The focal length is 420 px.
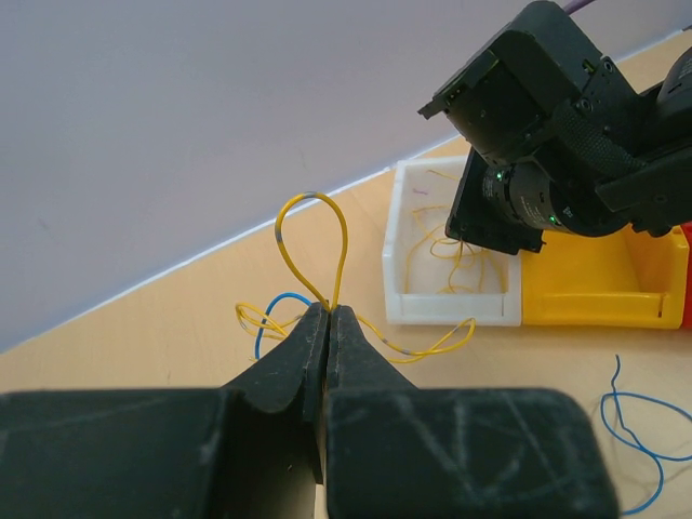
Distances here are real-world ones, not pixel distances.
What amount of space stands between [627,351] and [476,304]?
13.4cm

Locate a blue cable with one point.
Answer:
(271, 306)

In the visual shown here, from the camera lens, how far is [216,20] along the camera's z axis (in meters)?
0.411

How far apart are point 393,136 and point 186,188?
27.9 cm

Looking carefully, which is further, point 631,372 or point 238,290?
point 238,290

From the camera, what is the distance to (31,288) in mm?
516

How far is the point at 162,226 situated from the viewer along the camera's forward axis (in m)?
0.531

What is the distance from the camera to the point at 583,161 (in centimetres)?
21.0

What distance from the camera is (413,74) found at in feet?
1.746

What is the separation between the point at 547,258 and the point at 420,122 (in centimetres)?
26.3

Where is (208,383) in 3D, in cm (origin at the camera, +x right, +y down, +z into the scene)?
(-14.7, 12.3, 43.9)

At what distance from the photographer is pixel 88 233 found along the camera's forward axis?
498mm

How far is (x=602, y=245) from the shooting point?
434 mm

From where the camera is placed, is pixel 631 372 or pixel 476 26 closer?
pixel 631 372

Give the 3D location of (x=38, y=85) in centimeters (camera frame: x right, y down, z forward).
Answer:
(-28.9, -16.7, 38.9)

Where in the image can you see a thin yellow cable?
[315, 216]

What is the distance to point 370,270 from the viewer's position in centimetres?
48.6

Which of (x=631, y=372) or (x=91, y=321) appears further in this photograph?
(x=91, y=321)

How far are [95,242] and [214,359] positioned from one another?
215mm
